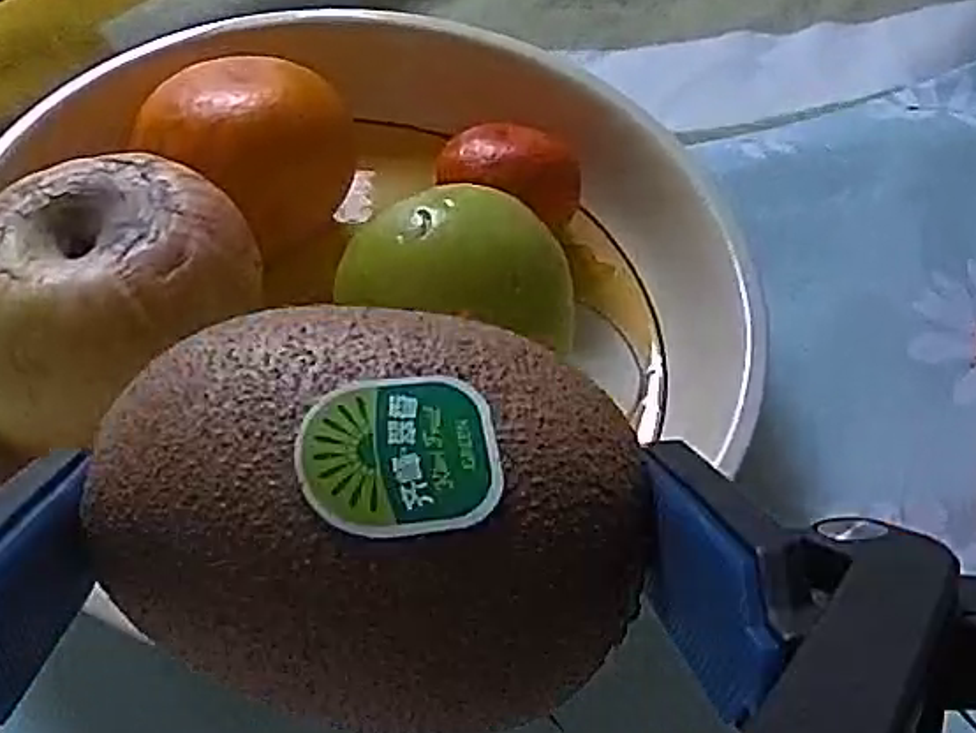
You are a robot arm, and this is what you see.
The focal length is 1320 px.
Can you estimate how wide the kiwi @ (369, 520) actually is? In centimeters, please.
5.8 cm.
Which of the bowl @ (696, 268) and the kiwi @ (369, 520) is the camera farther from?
The bowl.
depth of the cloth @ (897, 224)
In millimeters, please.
374 mm.
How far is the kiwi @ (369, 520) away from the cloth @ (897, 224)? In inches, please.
11.7 in.
